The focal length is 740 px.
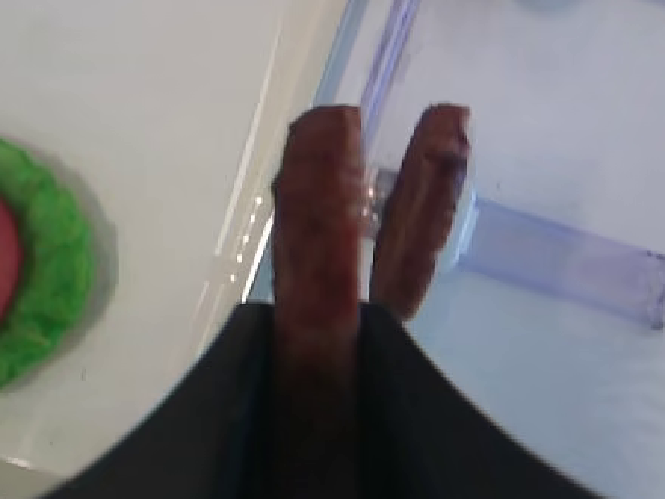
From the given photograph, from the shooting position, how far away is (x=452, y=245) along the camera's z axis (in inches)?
13.52

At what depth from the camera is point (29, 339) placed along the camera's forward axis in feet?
1.03

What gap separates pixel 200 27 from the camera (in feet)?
1.09

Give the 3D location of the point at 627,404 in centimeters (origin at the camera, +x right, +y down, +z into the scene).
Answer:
(13.5, 7.0, 35.0)

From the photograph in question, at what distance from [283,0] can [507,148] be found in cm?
12.4

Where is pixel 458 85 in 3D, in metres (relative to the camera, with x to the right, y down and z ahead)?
(0.059, -0.076, 0.340)

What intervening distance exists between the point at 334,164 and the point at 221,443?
0.158 ft

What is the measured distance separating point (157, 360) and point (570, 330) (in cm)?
19.0

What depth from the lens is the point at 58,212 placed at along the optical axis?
0.31 metres

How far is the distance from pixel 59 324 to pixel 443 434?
26.5 cm

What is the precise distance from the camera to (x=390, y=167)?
0.34 metres

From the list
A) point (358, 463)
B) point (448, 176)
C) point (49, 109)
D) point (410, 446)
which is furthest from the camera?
point (49, 109)

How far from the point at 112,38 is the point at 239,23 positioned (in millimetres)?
59

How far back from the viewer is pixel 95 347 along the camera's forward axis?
33.8 cm

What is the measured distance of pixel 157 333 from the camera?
1.113 ft

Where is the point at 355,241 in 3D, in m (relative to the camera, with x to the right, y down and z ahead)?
(0.003, -0.001, 0.109)

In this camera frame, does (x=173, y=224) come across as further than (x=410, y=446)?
Yes

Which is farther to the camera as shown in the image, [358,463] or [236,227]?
[236,227]

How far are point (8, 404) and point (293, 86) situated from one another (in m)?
0.19

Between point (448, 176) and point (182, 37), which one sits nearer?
point (448, 176)

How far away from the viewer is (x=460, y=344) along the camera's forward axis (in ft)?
1.14

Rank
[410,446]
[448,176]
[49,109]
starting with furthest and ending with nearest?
[49,109], [448,176], [410,446]

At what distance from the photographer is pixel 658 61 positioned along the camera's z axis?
1.124 feet
